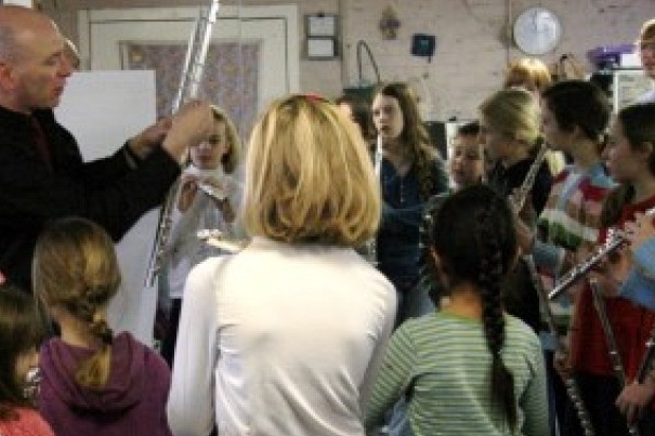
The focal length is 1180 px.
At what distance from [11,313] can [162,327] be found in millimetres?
1207

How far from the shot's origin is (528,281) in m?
3.43

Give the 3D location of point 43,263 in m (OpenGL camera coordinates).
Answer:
(-0.56, -0.09, -2.30)

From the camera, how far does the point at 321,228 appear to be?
6.32 ft

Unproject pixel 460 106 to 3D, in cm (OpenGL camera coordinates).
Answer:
(40, 34, -362)

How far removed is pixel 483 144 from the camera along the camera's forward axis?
3553mm

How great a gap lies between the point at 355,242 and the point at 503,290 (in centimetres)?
52

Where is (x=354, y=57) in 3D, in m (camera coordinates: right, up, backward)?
(0.08, 0.48, -3.57)

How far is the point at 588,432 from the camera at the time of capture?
3.54 metres

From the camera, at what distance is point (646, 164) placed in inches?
126

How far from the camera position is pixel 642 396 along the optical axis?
2961mm

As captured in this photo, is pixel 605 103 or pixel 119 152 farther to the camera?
pixel 605 103

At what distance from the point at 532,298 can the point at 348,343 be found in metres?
1.60

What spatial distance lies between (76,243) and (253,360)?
0.57 m

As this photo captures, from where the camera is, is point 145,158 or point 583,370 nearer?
point 145,158

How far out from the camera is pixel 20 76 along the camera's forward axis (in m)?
2.54

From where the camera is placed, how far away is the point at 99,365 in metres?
2.31

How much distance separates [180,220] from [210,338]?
4.45 feet

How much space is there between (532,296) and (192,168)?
105 cm

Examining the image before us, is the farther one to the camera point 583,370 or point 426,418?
point 583,370

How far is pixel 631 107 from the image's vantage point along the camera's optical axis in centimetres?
330
